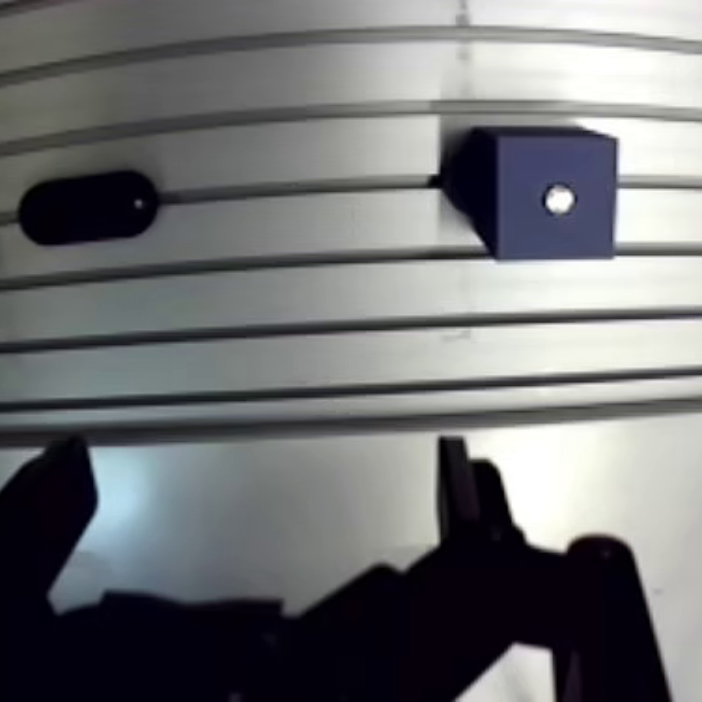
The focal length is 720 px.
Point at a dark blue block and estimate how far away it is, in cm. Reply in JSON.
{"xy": [516, 161], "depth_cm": 39.2}
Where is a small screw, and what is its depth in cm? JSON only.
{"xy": [559, 196], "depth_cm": 39.9}
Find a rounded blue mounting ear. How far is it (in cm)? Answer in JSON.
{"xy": [92, 208], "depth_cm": 44.4}
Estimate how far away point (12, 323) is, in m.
0.49
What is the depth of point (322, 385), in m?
0.52
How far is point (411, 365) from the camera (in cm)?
51.8
